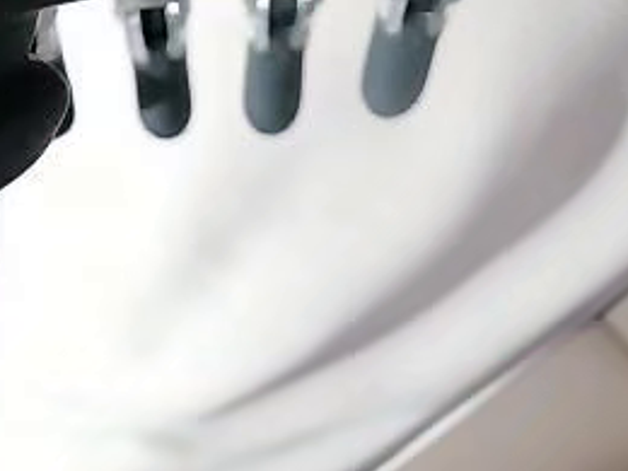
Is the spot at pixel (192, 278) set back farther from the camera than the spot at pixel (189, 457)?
no
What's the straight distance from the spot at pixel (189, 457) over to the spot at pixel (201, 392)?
6.4cm
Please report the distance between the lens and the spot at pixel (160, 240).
36.3cm
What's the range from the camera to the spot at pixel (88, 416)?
42.5cm
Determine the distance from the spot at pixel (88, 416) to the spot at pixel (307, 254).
17.6cm
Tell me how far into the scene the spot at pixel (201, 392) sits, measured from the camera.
40.7cm
